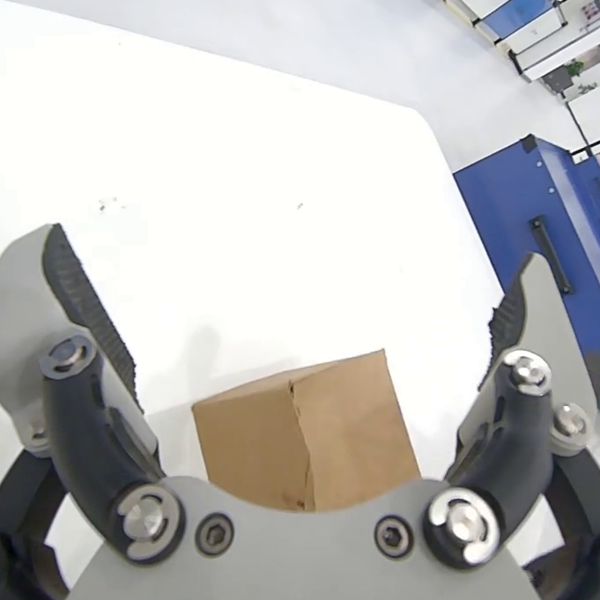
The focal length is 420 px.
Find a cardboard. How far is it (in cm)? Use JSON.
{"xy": [319, 436], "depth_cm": 19.2}
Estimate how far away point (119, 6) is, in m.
1.237
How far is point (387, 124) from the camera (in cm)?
59.2
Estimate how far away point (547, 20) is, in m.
5.415
